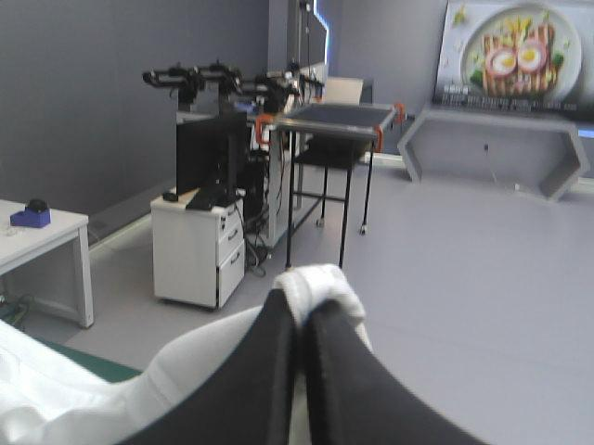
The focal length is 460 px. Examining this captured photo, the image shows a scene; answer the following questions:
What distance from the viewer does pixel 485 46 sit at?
4107 mm

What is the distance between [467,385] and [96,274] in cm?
208.8

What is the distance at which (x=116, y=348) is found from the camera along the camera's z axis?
212.4 cm

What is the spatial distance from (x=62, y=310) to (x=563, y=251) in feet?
10.95

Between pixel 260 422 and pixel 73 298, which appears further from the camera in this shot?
pixel 73 298

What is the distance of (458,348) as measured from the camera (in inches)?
89.57

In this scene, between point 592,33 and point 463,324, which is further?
point 592,33

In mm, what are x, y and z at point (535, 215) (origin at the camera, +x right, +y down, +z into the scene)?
(2122, 130, 4104)

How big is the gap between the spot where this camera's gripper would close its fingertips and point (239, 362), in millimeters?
42

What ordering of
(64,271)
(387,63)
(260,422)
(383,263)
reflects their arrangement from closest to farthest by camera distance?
(260,422)
(64,271)
(383,263)
(387,63)

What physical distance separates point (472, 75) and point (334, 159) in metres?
2.25

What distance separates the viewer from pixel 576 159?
13.428ft

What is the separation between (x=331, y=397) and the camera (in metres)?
0.07

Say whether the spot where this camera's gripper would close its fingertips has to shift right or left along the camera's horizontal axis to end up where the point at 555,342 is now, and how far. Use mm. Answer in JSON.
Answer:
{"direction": "right", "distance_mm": 1332}

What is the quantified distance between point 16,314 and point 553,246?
3547 mm

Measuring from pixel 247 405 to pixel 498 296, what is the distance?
301.7 cm

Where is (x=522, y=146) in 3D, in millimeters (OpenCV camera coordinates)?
(2159, -516, 4415)

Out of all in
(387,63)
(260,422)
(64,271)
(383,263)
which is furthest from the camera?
(387,63)

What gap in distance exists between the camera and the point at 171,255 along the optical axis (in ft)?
7.73

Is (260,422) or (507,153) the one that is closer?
(260,422)

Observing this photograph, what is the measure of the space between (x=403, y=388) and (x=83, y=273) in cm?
227.4

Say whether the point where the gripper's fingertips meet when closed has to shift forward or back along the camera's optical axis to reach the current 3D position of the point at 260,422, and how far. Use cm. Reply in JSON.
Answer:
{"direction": "back", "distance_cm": 5.9}

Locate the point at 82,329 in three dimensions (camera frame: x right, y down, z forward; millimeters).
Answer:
(-1033, 623, 2235)

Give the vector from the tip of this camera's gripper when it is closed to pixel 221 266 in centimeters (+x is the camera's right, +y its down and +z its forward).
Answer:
(-38.5, 30.6, 223.4)

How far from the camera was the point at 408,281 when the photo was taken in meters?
2.87

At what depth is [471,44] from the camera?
162.68 inches

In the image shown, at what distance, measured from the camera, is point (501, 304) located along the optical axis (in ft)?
8.84
